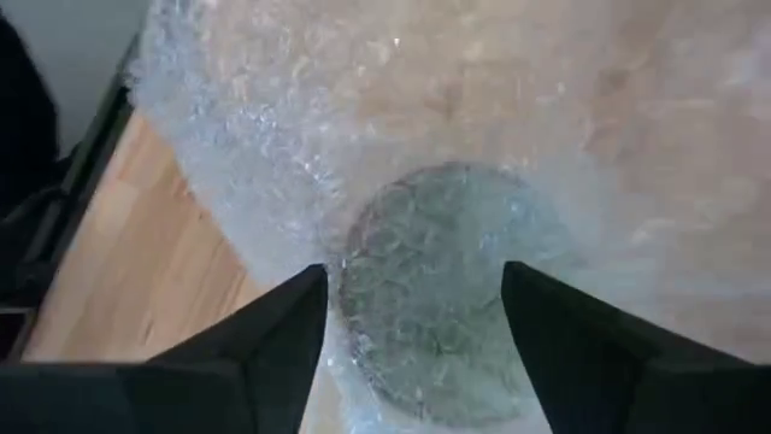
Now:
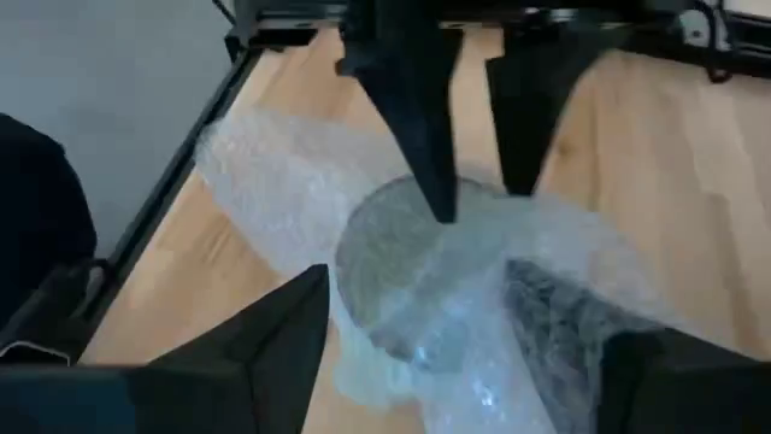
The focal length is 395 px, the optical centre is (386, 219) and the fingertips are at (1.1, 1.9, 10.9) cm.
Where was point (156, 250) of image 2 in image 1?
[116, 179]
